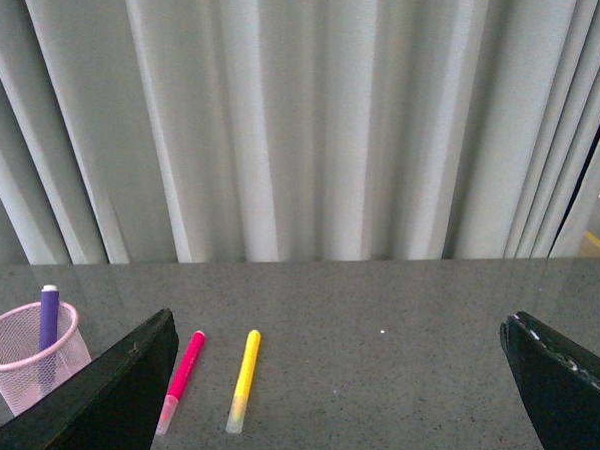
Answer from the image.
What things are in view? There are pink, yellow and purple markers, a pink mesh cup, a dark speckled surface, a pale curtain and two dark gripper fingers.
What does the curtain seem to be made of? It seems to be made of fabric.
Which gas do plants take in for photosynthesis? Carbon dioxide
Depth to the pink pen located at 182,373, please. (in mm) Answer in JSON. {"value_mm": 440}
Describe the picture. A gripper's dark fingers frame a dark surface where two markers lie near a pink cup holding another, with a pale curtain behind.
